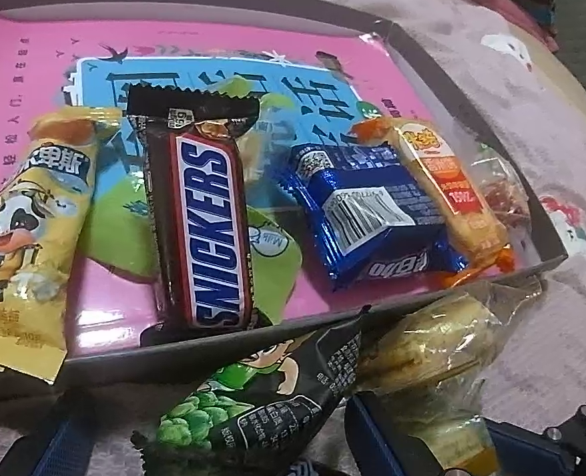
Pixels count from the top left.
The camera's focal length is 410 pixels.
Q1. What's the depth of the yellow cow packet at (19, 244) in this frame? [centimetres] Roughly is fine. Leave out the unit.
A1. 9

Q2. When you look at this picture and think about how far things are from the camera, which would you say is nearer, point (267, 86) or the green pea packet at (251, 423)?
A2. green pea packet at (251, 423)

Q3. From this vantage point, how far off is the orange packet at (452, 183)? [centimetres] Roughly is fine. Leave out the unit.
A3. 19

